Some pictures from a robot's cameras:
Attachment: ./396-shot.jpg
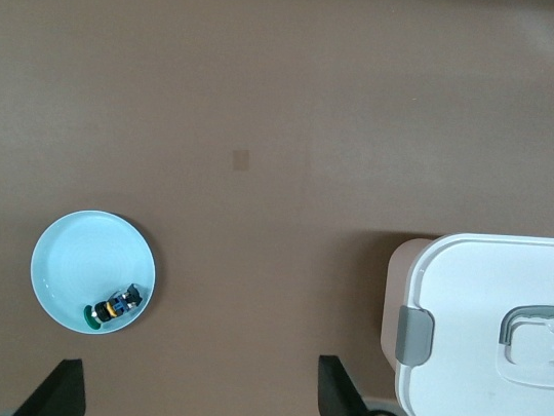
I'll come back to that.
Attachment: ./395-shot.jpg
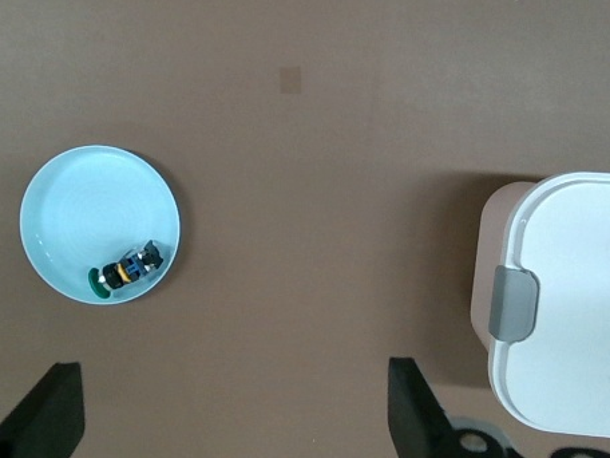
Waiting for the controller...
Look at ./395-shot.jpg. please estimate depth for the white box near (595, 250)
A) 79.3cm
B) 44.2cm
B)

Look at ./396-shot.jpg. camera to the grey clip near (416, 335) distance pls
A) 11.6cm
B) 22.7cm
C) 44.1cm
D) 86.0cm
C)

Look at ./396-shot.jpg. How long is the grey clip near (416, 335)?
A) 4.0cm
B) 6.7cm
B)

